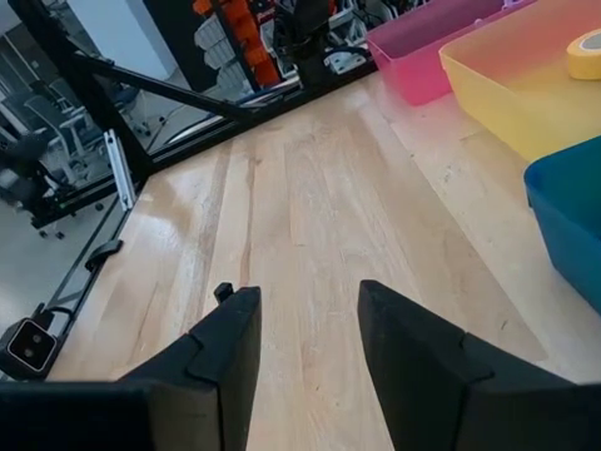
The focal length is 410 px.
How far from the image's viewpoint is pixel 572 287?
0.823ft

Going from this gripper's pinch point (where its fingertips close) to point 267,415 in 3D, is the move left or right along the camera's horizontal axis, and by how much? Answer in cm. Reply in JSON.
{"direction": "left", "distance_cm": 2.4}

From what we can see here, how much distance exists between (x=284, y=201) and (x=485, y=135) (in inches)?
8.55

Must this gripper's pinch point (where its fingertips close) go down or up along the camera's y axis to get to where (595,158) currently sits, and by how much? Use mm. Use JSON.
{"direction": "up", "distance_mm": 58}

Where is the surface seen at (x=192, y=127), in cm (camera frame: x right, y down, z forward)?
(-22.6, -20.4, 82.5)

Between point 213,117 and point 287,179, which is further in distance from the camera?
point 213,117

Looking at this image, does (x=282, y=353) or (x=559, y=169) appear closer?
(x=559, y=169)

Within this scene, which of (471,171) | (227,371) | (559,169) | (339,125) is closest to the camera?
(227,371)

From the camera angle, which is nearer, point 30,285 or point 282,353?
point 282,353

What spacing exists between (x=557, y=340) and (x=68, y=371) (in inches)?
16.20

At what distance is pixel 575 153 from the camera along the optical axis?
0.241m

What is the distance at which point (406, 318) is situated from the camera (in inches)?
3.22

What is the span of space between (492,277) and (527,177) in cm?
7.2

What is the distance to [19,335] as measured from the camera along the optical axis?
37.9cm

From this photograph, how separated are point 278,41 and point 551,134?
49.1cm

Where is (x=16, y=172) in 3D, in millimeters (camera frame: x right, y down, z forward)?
(-542, -102, 728)

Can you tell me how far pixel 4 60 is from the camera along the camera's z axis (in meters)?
3.796

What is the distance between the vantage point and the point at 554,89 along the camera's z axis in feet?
1.394

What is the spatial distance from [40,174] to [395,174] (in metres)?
0.706

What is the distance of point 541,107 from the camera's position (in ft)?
1.349

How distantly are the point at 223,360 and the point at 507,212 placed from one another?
1.013 feet

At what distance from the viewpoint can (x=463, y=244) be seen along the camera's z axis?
0.311 m

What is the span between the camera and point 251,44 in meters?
2.618

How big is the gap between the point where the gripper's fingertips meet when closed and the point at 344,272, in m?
0.232

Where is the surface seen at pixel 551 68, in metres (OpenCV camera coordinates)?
(0.269, -0.169, 0.455)

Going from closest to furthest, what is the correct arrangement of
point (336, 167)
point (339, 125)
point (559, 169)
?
point (559, 169), point (336, 167), point (339, 125)

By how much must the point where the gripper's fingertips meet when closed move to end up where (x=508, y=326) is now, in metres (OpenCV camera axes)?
(0.120, 0.040, 0.137)
